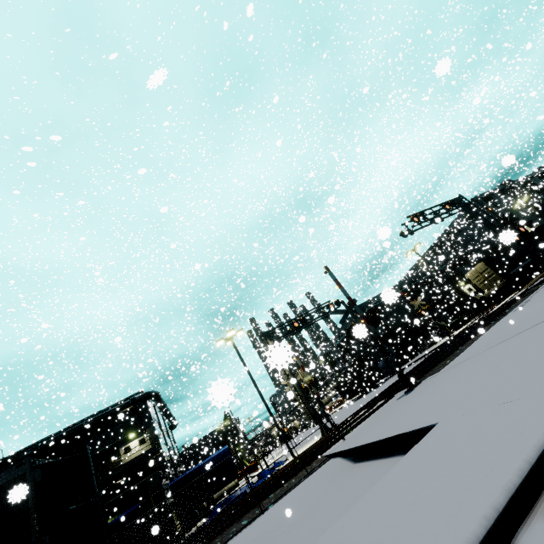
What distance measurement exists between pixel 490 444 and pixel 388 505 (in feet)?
5.11

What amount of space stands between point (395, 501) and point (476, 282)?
33.7 metres

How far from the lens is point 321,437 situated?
1939cm

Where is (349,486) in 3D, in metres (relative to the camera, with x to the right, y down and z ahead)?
(2.11, 5.83, 7.39)

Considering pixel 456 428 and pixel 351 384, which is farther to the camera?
pixel 351 384

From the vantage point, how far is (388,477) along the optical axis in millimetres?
4598

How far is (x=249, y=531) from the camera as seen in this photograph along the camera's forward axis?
854cm

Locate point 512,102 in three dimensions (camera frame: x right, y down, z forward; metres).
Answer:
(13.24, -9.32, 14.95)

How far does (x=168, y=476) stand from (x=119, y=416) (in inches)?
1115

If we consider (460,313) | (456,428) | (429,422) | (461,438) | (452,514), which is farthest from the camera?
(460,313)

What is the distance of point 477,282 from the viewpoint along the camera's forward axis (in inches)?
1179

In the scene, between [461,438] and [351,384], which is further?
[351,384]

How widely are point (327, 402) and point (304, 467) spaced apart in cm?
7161

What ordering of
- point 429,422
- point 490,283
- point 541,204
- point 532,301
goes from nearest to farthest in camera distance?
point 429,422 → point 532,301 → point 490,283 → point 541,204

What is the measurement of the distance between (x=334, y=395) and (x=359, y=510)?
263 ft

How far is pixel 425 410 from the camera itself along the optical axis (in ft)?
23.6

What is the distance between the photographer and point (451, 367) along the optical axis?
10617 mm

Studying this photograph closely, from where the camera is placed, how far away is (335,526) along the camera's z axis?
166 inches

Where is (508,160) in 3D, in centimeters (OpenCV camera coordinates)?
(315, -149, 362)

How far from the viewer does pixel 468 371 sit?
8.01 metres

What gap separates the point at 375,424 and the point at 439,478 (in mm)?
7674

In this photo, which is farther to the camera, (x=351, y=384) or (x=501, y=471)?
(x=351, y=384)

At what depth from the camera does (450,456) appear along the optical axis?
3836 millimetres
